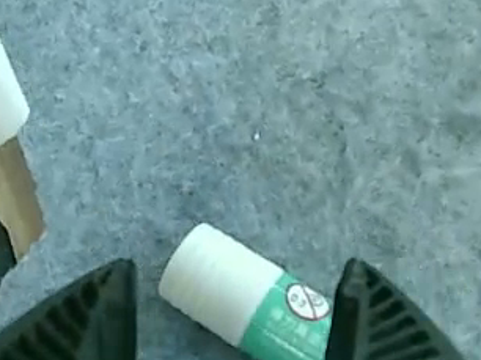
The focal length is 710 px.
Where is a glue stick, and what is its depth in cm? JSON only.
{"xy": [239, 294], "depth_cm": 14.7}
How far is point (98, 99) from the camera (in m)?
0.190
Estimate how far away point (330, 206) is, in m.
0.174
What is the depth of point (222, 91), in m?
0.190
